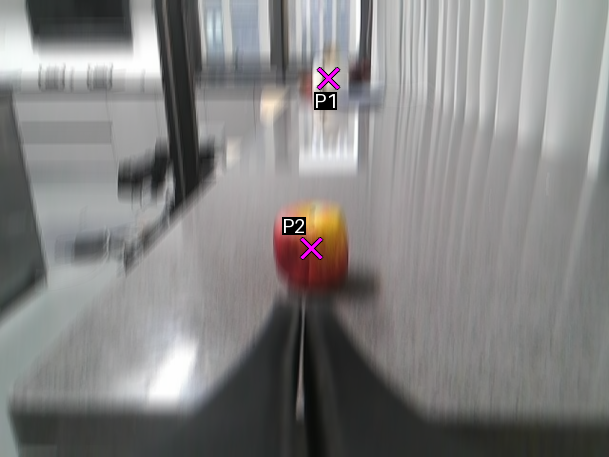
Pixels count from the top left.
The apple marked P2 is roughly 0.06 meters across.
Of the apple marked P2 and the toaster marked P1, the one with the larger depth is the toaster.
